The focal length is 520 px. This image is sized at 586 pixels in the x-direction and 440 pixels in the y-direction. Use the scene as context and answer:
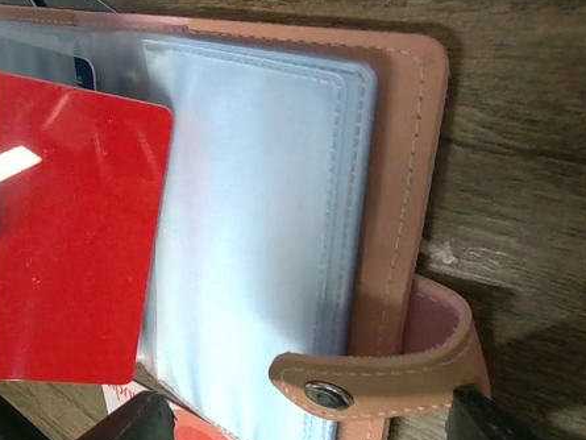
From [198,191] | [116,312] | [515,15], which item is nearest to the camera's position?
[515,15]

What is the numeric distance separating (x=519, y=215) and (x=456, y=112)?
0.063ft

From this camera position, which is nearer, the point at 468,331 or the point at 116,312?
the point at 468,331

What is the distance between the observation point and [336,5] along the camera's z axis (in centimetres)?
9.1

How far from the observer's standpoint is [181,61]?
0.353ft

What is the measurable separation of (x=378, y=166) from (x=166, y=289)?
2.86 inches

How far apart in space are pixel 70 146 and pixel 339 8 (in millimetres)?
67

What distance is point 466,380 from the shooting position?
0.283 ft

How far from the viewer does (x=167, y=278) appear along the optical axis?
0.133 meters

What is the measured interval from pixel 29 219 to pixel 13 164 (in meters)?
0.014

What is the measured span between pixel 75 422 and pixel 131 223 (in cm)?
14.7

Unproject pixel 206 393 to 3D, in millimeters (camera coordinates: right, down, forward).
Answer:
(-23, 46, 136)

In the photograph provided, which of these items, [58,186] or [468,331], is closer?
[468,331]

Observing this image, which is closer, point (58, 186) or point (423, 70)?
point (423, 70)

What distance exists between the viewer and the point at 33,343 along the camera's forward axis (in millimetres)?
135

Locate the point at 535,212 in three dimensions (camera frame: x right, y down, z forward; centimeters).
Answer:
(3.8, -0.1, 7.9)

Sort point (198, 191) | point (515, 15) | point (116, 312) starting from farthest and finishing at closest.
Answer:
point (116, 312)
point (198, 191)
point (515, 15)

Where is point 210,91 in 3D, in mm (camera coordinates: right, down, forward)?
(-17, -26, 105)

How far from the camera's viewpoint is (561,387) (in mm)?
83

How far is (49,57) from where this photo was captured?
5.02 inches

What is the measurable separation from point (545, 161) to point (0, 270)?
0.398 feet

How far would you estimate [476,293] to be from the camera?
89mm

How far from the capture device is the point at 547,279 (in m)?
0.080
